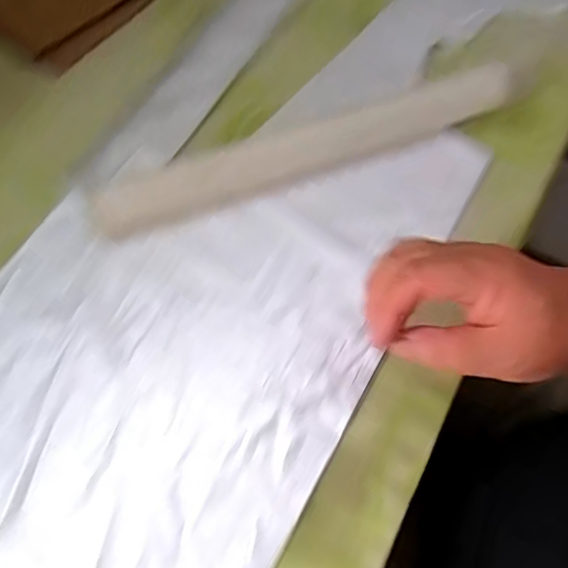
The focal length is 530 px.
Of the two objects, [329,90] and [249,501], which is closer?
[249,501]

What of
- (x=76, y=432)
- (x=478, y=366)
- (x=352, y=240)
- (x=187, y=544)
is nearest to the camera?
(x=478, y=366)

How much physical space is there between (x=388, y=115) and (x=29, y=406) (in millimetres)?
369

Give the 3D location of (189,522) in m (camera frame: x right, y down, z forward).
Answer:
(-0.060, 0.152, 0.339)

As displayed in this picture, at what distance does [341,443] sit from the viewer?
353 millimetres

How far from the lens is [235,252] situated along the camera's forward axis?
1.393 feet

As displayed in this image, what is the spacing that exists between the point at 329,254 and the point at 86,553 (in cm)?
26.6

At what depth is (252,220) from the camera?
43.1cm

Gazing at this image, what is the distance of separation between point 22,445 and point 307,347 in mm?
213

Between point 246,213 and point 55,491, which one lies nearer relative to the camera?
point 55,491

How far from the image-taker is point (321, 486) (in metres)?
0.345

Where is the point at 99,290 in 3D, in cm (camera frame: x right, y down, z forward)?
(-14.6, 0.5, 42.4)

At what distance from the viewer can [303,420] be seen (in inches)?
14.20

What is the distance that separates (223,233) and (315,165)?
0.314 feet

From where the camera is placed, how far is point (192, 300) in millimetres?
415

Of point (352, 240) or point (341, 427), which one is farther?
point (352, 240)

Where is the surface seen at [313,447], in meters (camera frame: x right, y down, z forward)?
(0.020, 0.108, 0.354)

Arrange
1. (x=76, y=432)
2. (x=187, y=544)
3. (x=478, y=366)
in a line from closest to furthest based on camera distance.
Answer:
1. (x=478, y=366)
2. (x=187, y=544)
3. (x=76, y=432)

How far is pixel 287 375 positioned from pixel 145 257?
0.150 m

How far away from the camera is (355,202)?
1.428ft

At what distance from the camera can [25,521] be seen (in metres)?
0.352

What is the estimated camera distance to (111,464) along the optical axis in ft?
1.174

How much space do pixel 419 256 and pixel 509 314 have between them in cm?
5.6
